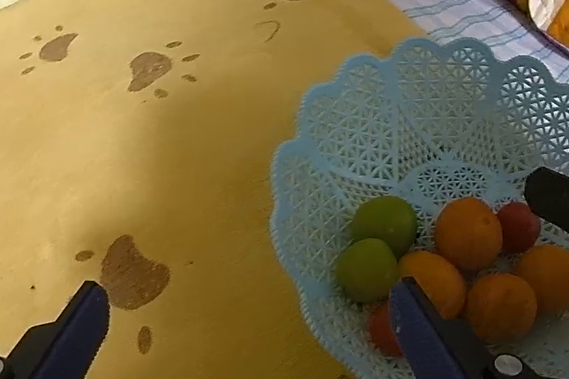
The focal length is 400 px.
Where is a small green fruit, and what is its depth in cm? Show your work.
Location: (367, 269)
Opposite edges: (340, 285), (395, 257)
Apparent size = √((395 - 340)² + (285 - 257)²) = 62 px
Actual size ≈ 2.8 cm
Depth = focal length · actual size / apparent size = 400 · 2.8 / 62 = 18.1 cm
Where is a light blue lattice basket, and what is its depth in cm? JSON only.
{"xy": [432, 125], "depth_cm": 23.8}
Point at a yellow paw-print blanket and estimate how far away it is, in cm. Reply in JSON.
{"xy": [95, 125], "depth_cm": 27.3}
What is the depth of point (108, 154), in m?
0.257
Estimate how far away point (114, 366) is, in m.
0.180
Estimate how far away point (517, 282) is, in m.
0.153
